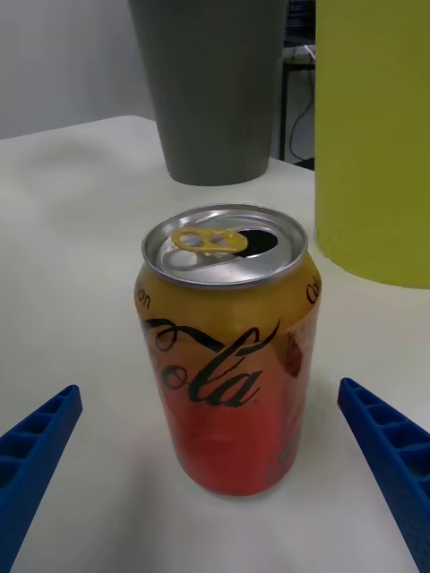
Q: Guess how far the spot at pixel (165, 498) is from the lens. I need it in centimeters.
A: 17.4 cm.
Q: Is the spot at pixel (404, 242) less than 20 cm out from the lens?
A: Nope.
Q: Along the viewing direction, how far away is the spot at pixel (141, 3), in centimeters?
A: 39.4 cm.
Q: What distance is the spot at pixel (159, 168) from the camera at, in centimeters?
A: 61.3 cm.
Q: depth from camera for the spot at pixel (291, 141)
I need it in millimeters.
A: 2465 mm.
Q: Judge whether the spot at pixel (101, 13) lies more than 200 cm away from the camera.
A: Nope.
